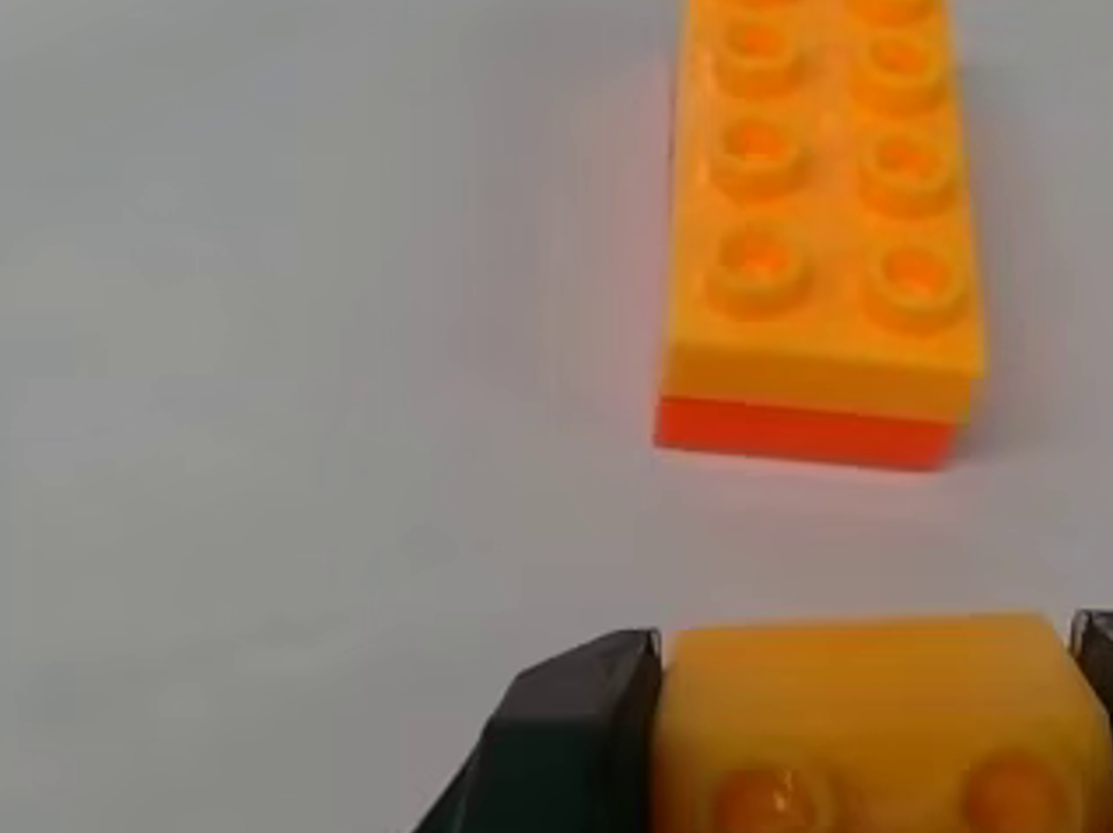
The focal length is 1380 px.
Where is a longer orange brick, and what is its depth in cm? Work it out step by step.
Pixel: (817, 190)
Endpoints: (669, 191), (969, 206)
Apparent size = sqrt((969 - 669)**2 + (206 - 191)**2) = 300 px
Actual size ~ 3.2 cm
Depth = focal length * actual size / apparent size = 1380 * 3.2 / 300 = 14.7 cm
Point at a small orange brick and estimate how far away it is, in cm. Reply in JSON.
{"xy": [883, 827], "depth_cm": 8.2}
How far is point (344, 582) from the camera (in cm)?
13.6
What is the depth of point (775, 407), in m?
0.14
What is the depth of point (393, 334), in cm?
15.1
